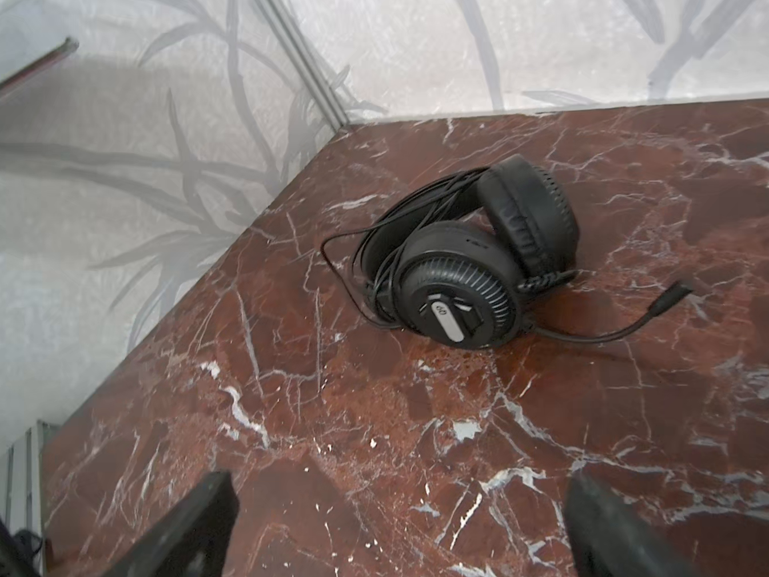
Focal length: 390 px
### Estimate from the photo: is the smooth earcup located at column 524, row 202 within 10 centimeters of the gripper's fingertips in a straight line?
No

### In the picture, do the jaws of the gripper sit to the left or to the right of the back headset located at column 455, row 281?
Left

